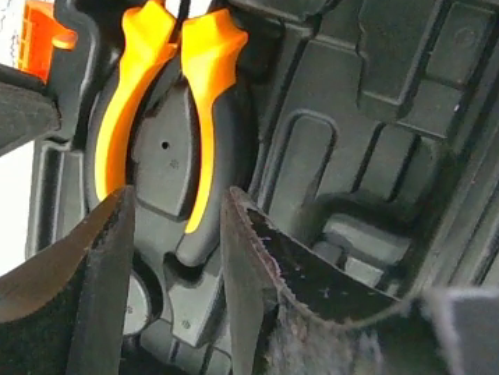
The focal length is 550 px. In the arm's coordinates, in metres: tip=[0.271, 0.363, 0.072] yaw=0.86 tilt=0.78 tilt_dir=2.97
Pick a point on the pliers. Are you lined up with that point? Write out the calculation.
Pliers: pixel (209, 41)
Going straight down, the gripper lands at: (226, 166)
Gap right in the image ≈ -0.003 m
Gap up in the image ≈ 0.041 m
Image right, in the arm's axes = (cos(yaw), sin(yaw)) = (cos(0.86), sin(0.86)) = (0.652, 0.758)
Image up, in the arm's axes = (-sin(yaw), cos(yaw)) = (-0.758, 0.652)
Move = gap right · image right + gap up · image up = -0.003 · (0.652, 0.758) + 0.041 · (-0.758, 0.652) = (-0.033, 0.024) m
Target = tip + move = (0.271, 0.363) + (-0.033, 0.024) = (0.238, 0.387) m
Length of the move = √((-0.033)² + 0.024²) = 0.041 m
Lined up (within 0.02 m)? 0.041 ≥ 0.02, so no
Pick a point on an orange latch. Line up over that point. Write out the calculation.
Orange latch: pixel (57, 39)
Going straight down, the gripper lands at: (226, 166)
Gap right in the image ≈ -0.062 m
Gap up in the image ≈ 0.040 m
Image right, in the arm's axes = (cos(yaw), sin(yaw)) = (cos(0.86), sin(0.86)) = (0.652, 0.758)
Image up, in the arm's axes = (-sin(yaw), cos(yaw)) = (-0.758, 0.652)
Move = gap right · image right + gap up · image up = -0.062 · (0.652, 0.758) + 0.040 · (-0.758, 0.652) = (-0.071, -0.021) m
Target = tip + move = (0.271, 0.363) + (-0.071, -0.021) = (0.200, 0.342) m
Length of the move = √((-0.071)² + (-0.021)²) = 0.074 m
Lined up to begin with (within 0.02 m)? 0.074 ≥ 0.02, so no
